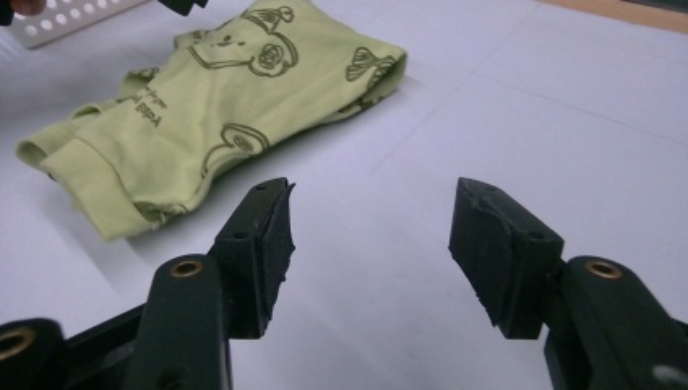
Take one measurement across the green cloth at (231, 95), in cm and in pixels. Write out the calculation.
Physical span ≈ 20.8 cm
Endpoints: (68, 190), (349, 27)
Apparent span = √((349 − 68)² + (190 − 27)²) = 325 px
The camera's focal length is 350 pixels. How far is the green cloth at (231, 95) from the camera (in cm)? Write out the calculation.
Depth = focal length × physical span ÷ apparent span = 350 × 20.8 ÷ 325 = 22.4 cm
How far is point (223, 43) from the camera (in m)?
0.240
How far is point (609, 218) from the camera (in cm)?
18.7
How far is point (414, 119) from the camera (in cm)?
24.7
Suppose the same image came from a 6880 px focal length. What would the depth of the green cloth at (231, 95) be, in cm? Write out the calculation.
Depth = focal length × physical span ÷ apparent span = 6880 × 20.8 ÷ 325 = 440.3 cm
